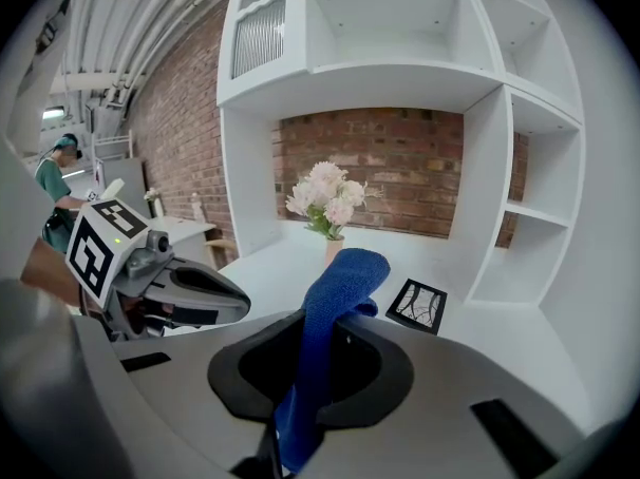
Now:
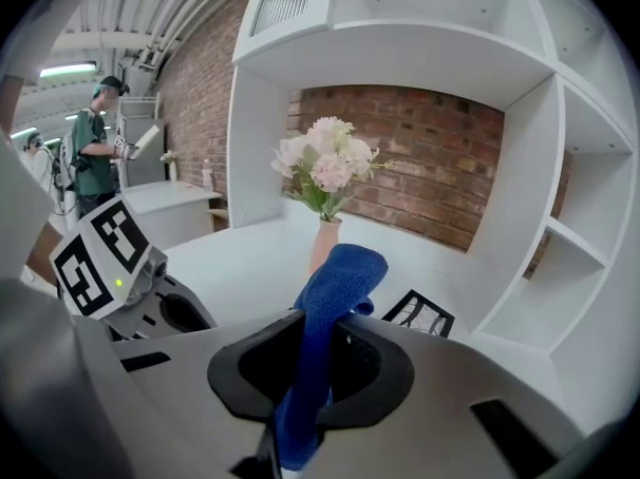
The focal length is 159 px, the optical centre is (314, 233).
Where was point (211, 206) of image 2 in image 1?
[208, 238]
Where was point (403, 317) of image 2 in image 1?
[406, 301]
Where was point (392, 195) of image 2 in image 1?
[376, 202]
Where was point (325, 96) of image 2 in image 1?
[303, 122]
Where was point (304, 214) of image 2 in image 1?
[303, 232]
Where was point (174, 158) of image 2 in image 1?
[158, 195]
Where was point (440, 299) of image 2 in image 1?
[433, 281]
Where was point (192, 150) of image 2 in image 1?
[176, 185]
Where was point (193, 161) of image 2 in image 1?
[179, 196]
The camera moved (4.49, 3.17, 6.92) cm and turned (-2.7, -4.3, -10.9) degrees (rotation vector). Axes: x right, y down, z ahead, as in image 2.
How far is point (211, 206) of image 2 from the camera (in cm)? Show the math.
Match in image 1: (208, 238)
Lens distortion: too large to triangulate
Depth by eye ≈ 95.8 cm
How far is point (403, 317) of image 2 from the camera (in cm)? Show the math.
Match in image 1: (406, 301)
Lens distortion: too large to triangulate
Depth by eye ≈ 24.9 cm
